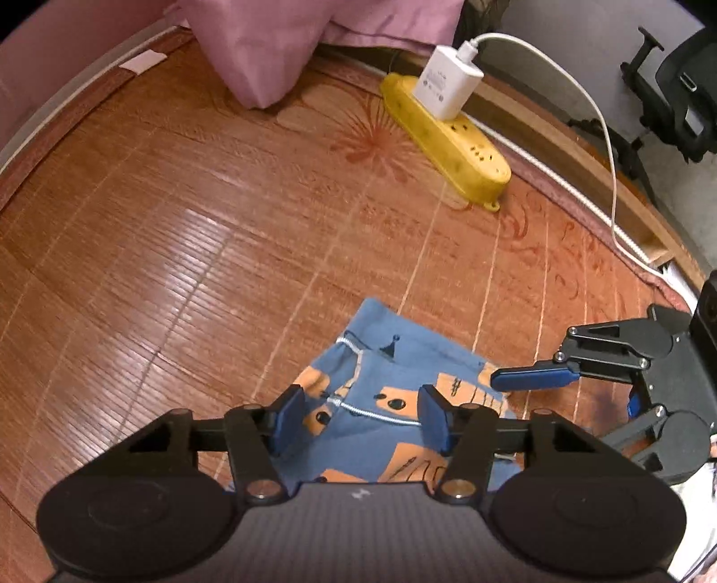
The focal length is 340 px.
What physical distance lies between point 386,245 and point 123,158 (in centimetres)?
21.7

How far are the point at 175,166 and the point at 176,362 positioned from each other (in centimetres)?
14.2

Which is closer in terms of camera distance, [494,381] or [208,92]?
[494,381]

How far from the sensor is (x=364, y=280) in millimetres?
212

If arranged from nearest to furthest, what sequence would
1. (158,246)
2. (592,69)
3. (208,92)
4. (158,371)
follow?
(158,371) < (158,246) < (208,92) < (592,69)

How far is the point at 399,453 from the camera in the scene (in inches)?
6.63

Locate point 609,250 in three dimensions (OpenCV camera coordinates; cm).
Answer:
(30.7, -7.0, 32.2)

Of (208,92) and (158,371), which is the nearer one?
(158,371)

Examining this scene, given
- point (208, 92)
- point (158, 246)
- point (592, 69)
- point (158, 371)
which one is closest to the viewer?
point (158, 371)

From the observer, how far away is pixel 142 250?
0.572 feet

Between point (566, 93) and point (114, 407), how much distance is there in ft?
6.142

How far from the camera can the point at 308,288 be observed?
0.200 m

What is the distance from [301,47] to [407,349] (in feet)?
0.879

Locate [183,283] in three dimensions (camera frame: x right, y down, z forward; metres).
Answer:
(-0.106, -0.014, 0.177)

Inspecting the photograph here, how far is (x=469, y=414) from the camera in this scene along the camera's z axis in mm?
99

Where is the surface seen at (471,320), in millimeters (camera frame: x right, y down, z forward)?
(77, 10, 225)

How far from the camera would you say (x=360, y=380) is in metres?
0.180

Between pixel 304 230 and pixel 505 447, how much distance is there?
0.176 m

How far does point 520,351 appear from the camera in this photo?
0.229 m

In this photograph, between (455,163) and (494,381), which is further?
(455,163)

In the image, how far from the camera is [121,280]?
0.164m

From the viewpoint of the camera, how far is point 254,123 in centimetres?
23.2

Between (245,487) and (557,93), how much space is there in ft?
6.016
